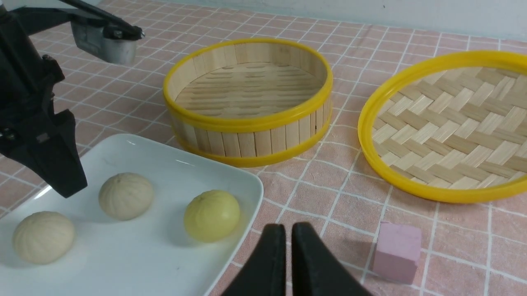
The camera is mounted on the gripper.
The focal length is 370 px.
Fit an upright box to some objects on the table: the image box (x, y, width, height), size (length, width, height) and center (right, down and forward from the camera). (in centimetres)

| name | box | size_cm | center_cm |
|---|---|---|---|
| pink block | [372, 221, 50, 63] | [3.6, 3.4, 3.5] | [11.5, 9.3, 32.1] |

